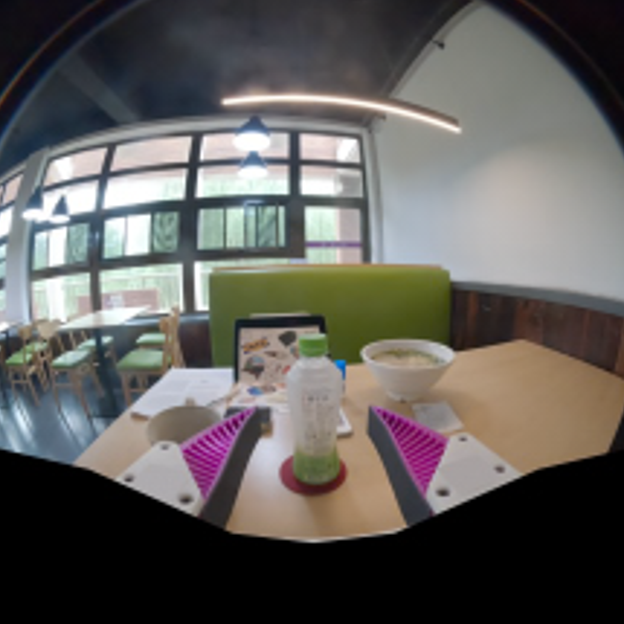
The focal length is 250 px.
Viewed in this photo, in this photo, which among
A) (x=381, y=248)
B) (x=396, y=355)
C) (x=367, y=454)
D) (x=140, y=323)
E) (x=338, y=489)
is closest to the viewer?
(x=338, y=489)

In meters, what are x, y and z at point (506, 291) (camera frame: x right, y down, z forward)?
(0.864, -0.091, 0.879)

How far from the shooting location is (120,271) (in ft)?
8.225

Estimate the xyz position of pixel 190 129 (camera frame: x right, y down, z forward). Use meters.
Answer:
(-1.618, -2.418, 2.381)

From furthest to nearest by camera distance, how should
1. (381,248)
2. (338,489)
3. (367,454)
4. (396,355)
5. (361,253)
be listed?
1. (361,253)
2. (381,248)
3. (396,355)
4. (367,454)
5. (338,489)

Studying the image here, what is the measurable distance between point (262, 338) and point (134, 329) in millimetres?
2594

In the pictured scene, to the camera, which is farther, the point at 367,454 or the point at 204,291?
the point at 204,291

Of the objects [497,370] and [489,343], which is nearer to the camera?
[497,370]

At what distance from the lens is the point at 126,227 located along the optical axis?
2.410m

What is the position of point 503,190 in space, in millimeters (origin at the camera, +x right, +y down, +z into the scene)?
(1089, -696, 993)

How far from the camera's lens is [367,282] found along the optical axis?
125.6cm

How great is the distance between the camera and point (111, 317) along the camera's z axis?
167.6 cm

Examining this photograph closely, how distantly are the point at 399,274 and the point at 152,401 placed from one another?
121.8 centimetres

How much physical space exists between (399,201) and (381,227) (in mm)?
561

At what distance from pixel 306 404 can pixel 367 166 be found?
11.257 ft

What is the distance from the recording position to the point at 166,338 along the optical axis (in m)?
1.576

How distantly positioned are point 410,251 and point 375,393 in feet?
6.726

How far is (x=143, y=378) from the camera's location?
1949 millimetres

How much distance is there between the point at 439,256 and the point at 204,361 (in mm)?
2659

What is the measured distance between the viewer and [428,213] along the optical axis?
188.3 centimetres

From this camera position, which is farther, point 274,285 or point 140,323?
point 140,323

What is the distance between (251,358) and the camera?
25.07 inches

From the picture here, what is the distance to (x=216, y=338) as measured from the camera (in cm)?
120.8
